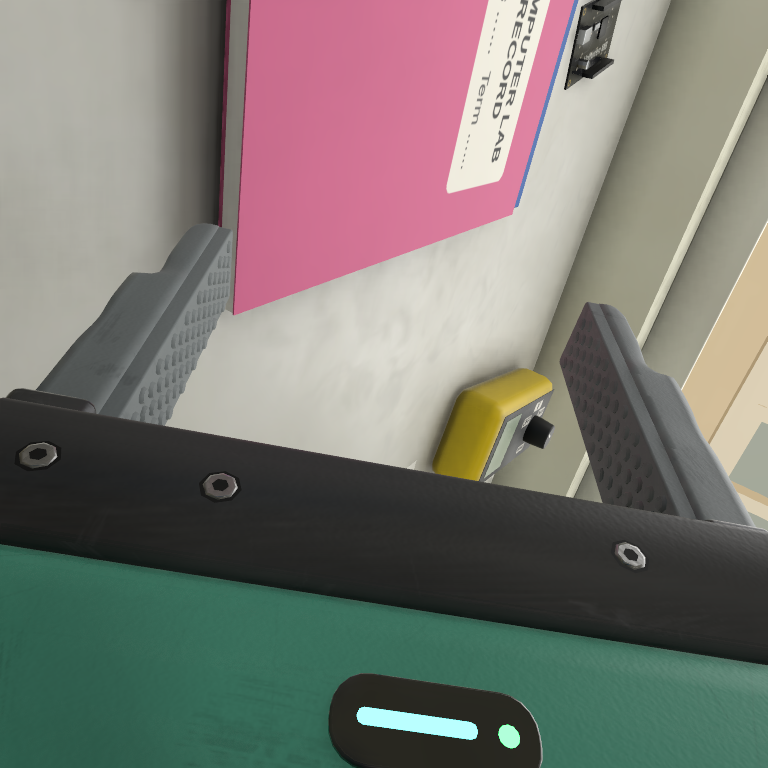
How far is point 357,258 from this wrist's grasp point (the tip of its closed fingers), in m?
0.106

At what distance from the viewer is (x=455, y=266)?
0.400m

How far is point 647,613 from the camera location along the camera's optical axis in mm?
70

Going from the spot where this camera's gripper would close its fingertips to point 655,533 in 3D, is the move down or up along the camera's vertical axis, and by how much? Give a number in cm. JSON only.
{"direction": "down", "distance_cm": 4.2}

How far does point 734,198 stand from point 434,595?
2.358 ft

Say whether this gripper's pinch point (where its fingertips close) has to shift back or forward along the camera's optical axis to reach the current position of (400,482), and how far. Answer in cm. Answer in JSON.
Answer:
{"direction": "back", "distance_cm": 8.5}

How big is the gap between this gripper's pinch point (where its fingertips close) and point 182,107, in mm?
89

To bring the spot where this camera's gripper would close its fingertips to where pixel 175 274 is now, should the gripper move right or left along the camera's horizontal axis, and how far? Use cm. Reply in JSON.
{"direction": "left", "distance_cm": 5.0}

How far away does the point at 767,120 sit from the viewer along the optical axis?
61.3 cm

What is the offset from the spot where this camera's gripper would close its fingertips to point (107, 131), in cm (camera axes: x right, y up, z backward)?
(-8.0, 4.5, -0.2)

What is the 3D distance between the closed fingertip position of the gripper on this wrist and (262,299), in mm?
77

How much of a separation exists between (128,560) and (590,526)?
0.055m

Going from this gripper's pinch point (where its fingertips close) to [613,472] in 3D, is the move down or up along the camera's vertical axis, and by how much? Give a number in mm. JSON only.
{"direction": "down", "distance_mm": 41}

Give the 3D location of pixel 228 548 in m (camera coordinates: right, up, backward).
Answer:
(-0.017, -0.018, -0.066)

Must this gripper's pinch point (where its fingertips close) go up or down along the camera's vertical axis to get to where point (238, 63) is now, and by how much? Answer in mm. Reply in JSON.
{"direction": "up", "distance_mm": 68}

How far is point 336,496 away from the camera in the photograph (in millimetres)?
74

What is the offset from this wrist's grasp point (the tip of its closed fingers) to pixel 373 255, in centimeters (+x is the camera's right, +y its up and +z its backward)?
(-1.0, 3.4, -10.9)

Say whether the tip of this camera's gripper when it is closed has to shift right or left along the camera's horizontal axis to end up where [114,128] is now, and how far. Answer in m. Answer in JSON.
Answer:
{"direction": "left", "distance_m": 0.079}

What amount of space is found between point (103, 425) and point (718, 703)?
75 millimetres

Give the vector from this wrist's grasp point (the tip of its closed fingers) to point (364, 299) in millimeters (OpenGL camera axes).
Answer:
(-16, 21, -157)
